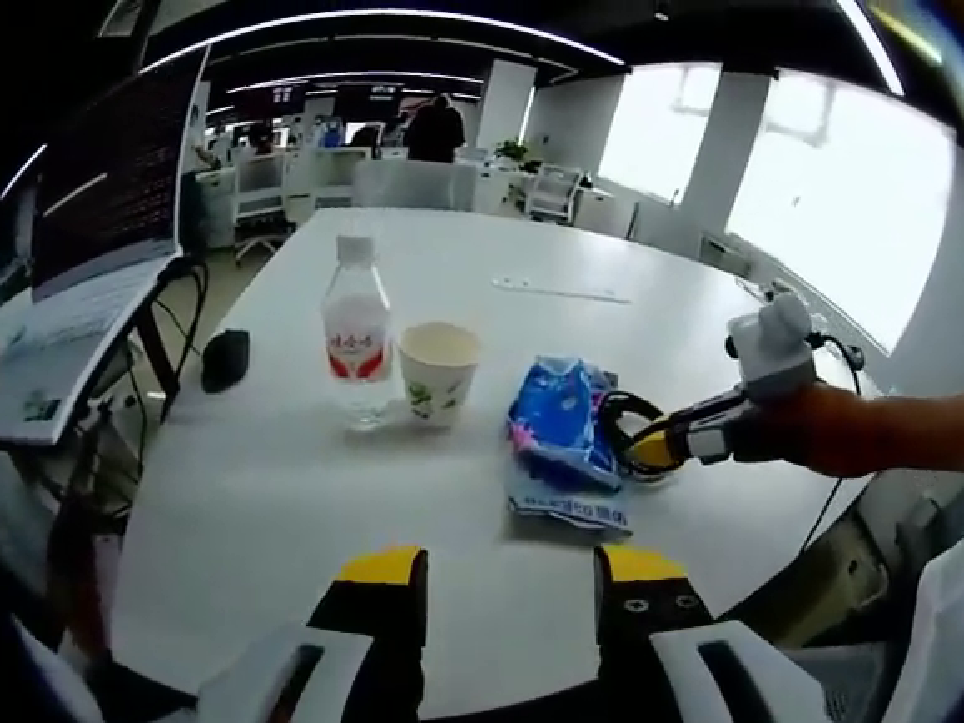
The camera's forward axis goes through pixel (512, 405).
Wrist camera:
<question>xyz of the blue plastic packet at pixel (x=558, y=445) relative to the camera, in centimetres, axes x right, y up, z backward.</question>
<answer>(4.0, -4.1, -29.4)</answer>
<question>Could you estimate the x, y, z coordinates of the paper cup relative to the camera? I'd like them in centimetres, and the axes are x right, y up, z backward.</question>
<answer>(-6.1, 4.0, -29.9)</answer>
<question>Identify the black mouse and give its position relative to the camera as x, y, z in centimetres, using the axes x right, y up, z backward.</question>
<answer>(-31.2, 4.2, -29.0)</answer>
